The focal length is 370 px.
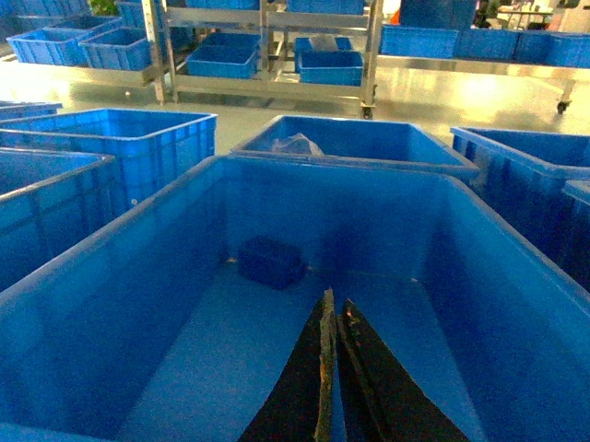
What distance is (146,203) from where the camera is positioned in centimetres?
32.4

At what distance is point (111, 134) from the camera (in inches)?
39.62

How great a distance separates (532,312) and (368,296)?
23.9 cm

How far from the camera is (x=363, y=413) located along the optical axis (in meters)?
0.07

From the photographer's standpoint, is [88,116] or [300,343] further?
[88,116]

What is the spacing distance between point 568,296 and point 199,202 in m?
0.35

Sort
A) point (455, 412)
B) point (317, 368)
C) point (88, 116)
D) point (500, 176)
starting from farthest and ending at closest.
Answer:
1. point (88, 116)
2. point (500, 176)
3. point (455, 412)
4. point (317, 368)

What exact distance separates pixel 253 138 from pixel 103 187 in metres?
0.25

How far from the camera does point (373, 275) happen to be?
527mm

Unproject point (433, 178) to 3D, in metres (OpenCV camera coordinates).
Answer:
(0.166, -0.066, 0.474)

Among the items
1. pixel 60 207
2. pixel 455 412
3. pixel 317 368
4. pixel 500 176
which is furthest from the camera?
pixel 500 176

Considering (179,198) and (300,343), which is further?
(179,198)

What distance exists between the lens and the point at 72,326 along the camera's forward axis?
0.737ft

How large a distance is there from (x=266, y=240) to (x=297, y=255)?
0.06m

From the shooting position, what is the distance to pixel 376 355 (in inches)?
3.03

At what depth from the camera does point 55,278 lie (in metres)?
0.21

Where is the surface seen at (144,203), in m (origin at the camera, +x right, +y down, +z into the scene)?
(-0.140, -0.024, 0.327)

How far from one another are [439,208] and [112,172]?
0.42 m

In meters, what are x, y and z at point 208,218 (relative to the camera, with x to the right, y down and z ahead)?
(-0.118, -0.014, 0.465)

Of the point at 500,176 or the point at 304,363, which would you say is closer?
the point at 304,363

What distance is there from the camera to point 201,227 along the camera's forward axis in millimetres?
441

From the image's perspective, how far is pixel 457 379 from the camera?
0.36 metres

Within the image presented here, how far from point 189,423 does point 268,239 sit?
268mm
